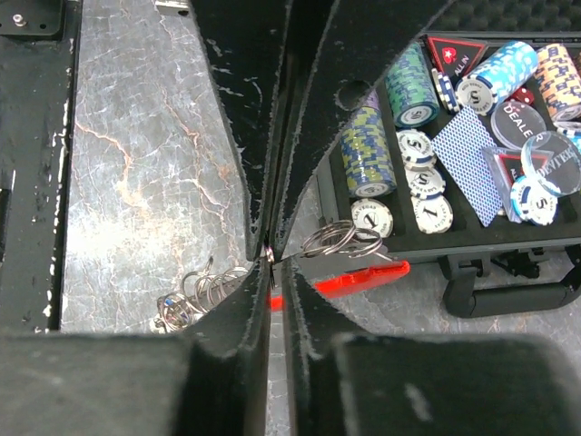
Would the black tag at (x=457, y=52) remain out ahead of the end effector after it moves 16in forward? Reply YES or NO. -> NO
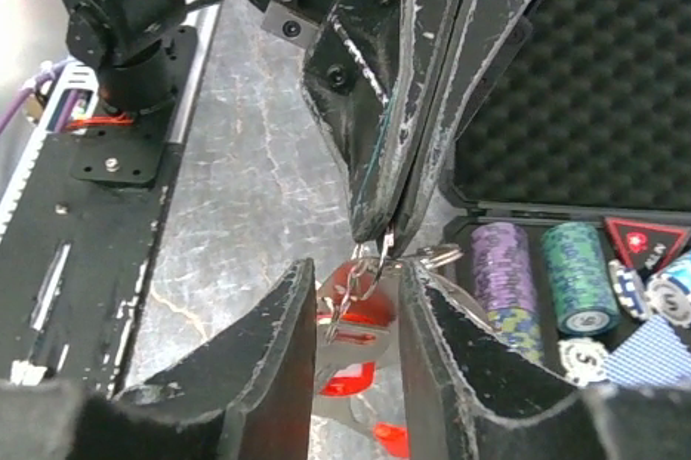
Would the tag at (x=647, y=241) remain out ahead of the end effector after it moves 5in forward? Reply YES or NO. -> YES
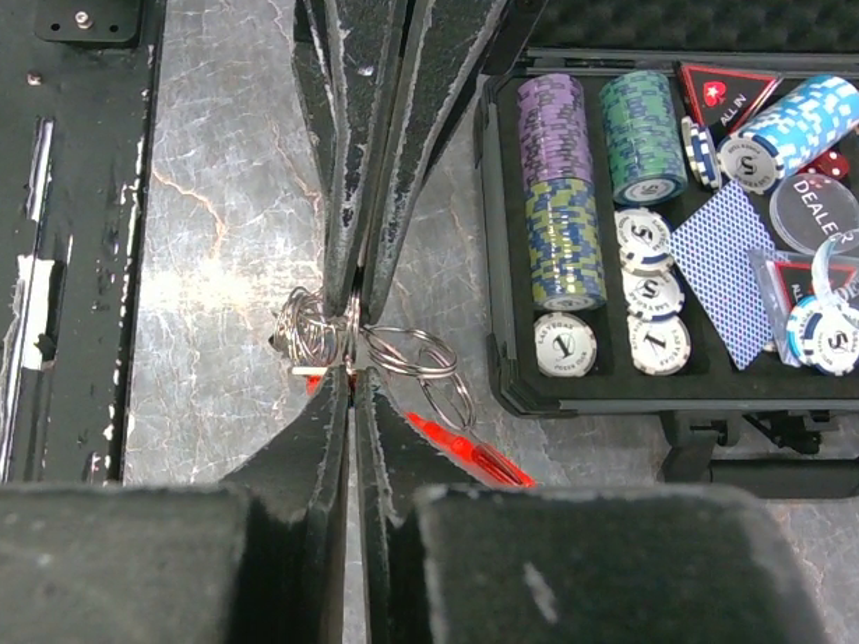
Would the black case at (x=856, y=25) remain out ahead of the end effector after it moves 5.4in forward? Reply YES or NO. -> YES
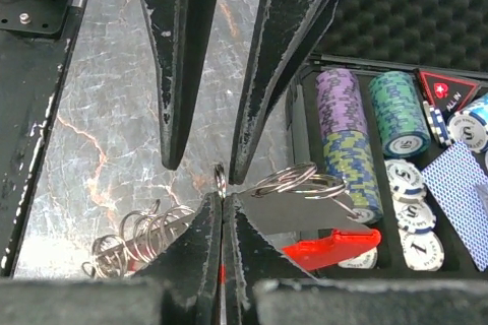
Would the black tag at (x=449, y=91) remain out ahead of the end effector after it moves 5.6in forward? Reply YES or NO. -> YES
